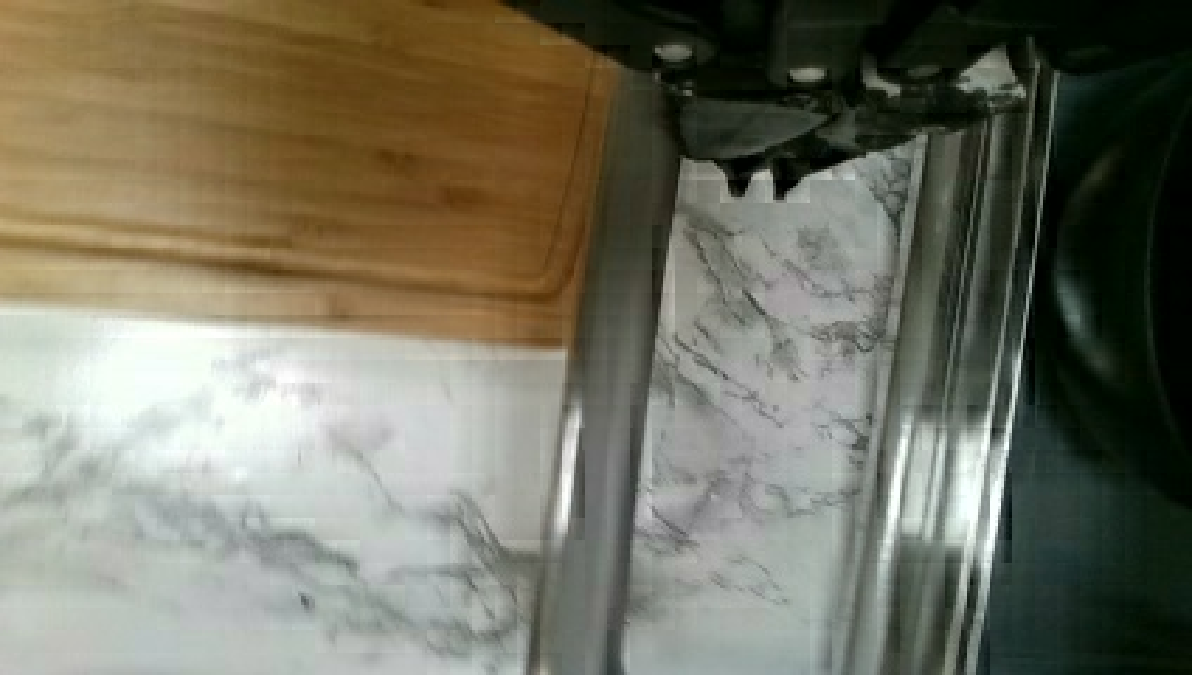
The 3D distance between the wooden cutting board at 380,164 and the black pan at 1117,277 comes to 22.2 cm.
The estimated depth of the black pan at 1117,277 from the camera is 26.3 cm.
